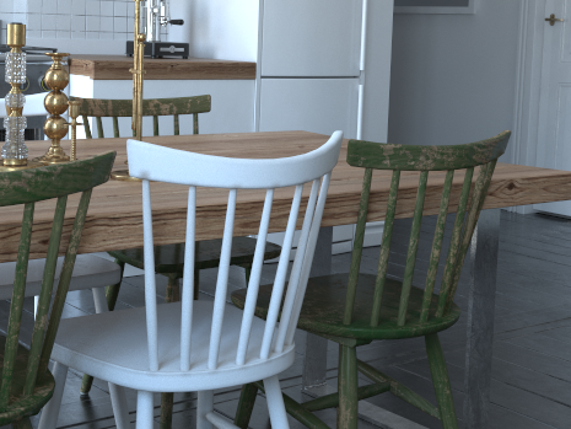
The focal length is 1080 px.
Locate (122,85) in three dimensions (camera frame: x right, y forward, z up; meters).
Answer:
(-0.64, 4.17, 0.50)

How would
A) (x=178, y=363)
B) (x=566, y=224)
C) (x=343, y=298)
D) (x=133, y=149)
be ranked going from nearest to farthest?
(x=133, y=149) < (x=178, y=363) < (x=343, y=298) < (x=566, y=224)

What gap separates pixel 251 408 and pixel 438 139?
4602 millimetres

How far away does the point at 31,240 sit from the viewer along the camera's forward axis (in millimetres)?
1675

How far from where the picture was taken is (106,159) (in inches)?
65.7

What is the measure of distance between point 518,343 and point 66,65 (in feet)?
6.56

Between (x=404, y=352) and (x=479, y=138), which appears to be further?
(x=479, y=138)

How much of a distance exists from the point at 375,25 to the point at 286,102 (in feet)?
2.26

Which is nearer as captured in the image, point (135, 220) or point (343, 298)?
point (135, 220)

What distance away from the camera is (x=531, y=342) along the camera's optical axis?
372 centimetres

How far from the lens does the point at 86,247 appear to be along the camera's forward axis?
1739 millimetres

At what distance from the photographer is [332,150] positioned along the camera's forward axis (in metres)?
1.91

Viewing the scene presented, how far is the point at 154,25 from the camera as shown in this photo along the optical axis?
15.3 feet

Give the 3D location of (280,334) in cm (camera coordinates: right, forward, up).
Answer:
(-1, 198, -22)

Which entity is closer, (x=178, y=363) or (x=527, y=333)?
(x=178, y=363)

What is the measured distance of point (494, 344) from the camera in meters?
3.67

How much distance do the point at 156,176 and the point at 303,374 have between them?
4.91 ft

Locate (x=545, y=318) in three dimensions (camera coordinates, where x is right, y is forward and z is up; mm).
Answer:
(947, 4014, -376)

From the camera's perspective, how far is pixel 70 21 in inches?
187

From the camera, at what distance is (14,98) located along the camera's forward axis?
7.08 ft

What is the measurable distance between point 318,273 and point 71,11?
224 centimetres

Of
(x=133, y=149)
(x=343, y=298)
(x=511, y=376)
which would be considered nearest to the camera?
(x=133, y=149)

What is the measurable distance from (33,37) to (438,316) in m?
2.93
